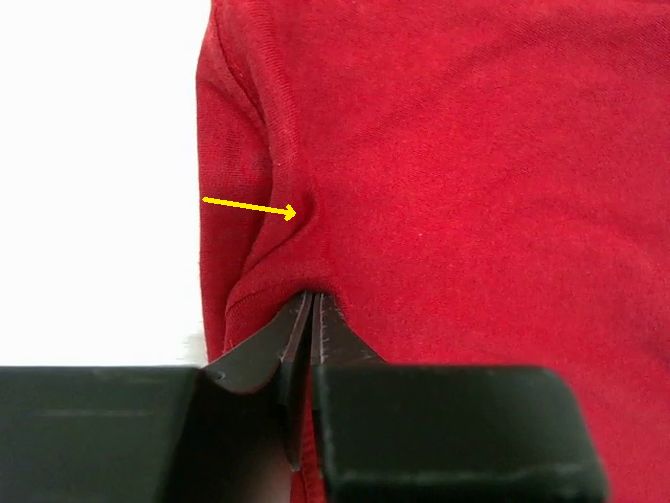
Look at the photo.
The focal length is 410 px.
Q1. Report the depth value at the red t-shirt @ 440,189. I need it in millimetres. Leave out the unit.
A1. 155

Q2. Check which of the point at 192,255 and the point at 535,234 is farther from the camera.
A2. point at 535,234

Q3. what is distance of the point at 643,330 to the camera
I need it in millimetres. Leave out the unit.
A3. 181

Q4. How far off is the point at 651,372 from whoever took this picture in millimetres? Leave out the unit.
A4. 187

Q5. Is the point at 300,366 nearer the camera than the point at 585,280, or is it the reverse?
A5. point at 300,366

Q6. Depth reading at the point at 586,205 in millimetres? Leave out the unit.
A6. 167

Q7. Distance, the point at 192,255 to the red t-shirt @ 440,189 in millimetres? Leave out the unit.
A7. 94

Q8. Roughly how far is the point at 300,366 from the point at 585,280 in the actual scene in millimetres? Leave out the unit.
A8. 147

